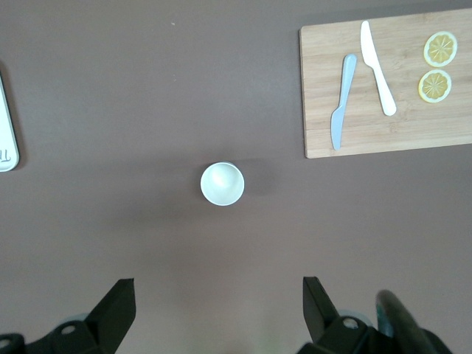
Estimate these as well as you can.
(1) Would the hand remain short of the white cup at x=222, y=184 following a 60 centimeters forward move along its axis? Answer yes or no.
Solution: no
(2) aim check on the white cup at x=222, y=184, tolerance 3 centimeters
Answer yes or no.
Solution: yes
